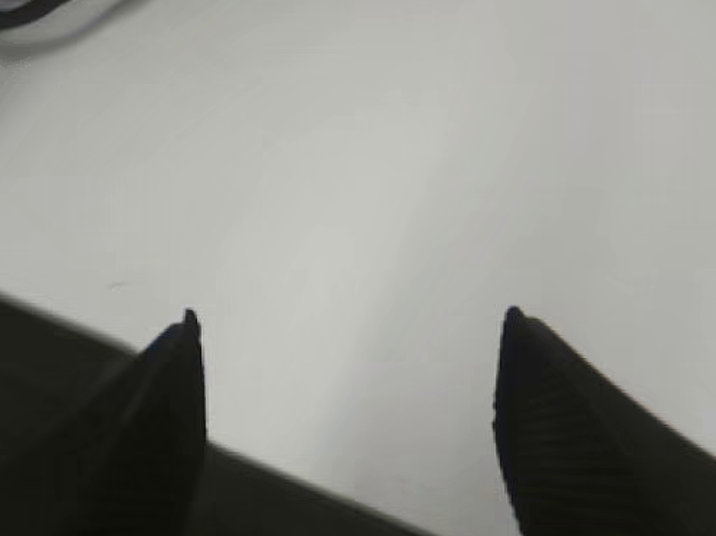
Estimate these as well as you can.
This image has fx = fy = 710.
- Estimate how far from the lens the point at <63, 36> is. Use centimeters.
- 40.7 cm
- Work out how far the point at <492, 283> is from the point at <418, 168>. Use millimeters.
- 76 mm
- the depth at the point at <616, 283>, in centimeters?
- 37.3 cm
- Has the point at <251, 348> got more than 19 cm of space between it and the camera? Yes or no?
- yes
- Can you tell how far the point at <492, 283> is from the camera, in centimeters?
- 36.9 cm
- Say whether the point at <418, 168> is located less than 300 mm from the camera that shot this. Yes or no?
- no
